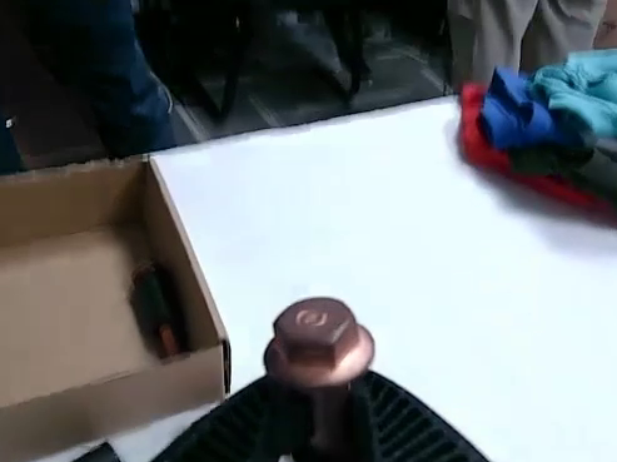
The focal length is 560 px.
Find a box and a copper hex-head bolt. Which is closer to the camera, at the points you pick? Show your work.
Box: at (54, 367), depth ≈ 30.8 cm
Copper hex-head bolt: at (318, 351), depth ≈ 11.7 cm
Depths: 11.7 < 30.8
Answer: copper hex-head bolt
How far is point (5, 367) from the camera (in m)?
0.305
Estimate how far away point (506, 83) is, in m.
0.488
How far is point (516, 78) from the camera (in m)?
0.499
